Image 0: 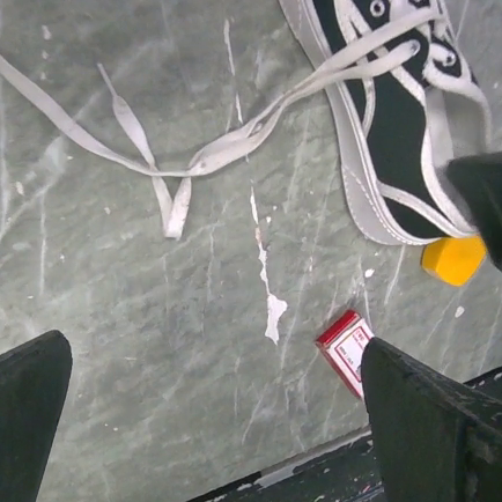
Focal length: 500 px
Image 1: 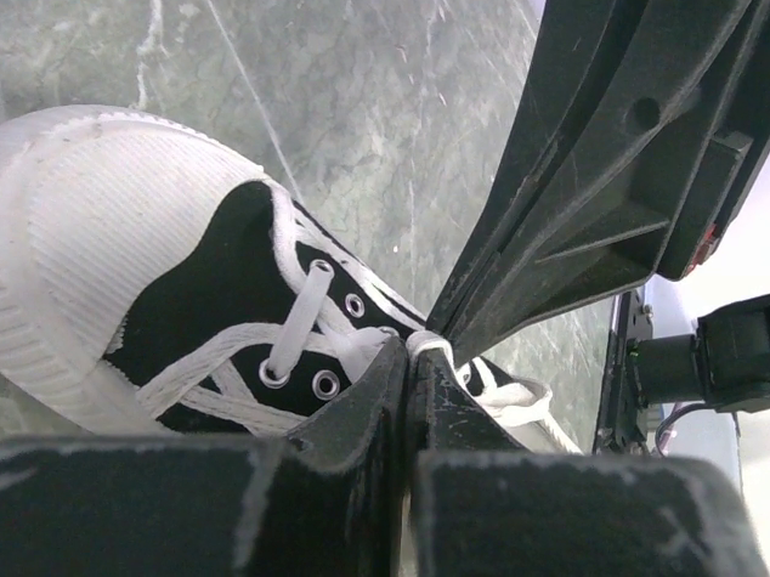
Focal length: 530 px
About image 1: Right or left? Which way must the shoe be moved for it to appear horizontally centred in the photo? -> right
